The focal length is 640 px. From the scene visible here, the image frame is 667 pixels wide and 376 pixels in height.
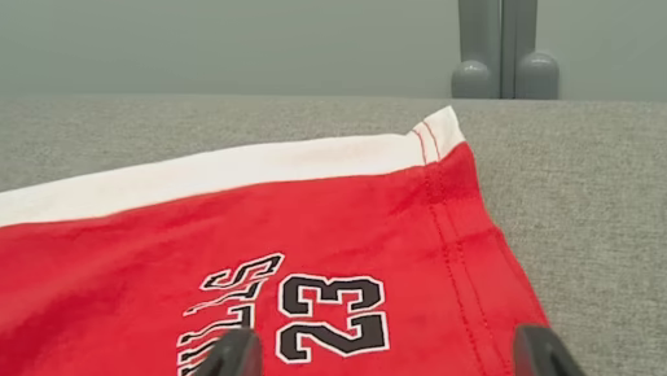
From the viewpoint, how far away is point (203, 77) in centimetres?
71.4

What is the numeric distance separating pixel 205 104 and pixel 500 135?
15.7 cm

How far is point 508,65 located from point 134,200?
1.495 ft

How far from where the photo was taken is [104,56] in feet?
2.443

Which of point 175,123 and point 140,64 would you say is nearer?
point 175,123

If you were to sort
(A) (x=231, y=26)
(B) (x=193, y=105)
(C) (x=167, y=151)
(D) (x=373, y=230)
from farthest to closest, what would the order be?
(A) (x=231, y=26) > (B) (x=193, y=105) > (C) (x=167, y=151) > (D) (x=373, y=230)

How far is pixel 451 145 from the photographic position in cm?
23.1

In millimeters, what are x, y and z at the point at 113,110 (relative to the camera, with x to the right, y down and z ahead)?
(-116, -40, 356)

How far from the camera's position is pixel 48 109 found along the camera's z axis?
37.2 cm

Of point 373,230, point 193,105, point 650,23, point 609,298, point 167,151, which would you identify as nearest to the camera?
point 609,298

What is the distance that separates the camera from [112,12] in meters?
0.708

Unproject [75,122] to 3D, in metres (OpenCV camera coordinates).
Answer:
(-0.133, -0.033, 0.348)

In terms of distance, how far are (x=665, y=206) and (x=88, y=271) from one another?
19.3cm

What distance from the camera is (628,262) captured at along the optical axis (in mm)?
194

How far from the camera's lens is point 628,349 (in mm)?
166

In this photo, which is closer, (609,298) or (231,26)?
(609,298)

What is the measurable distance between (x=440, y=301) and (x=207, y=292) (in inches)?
2.82

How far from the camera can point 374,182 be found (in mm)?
227

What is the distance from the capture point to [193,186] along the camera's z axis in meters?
0.235

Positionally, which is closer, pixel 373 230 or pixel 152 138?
pixel 373 230

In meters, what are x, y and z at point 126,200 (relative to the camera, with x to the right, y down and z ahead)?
(-0.073, 0.005, 0.233)

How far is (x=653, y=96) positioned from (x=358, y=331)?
512 mm

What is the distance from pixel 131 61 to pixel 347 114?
0.485 m
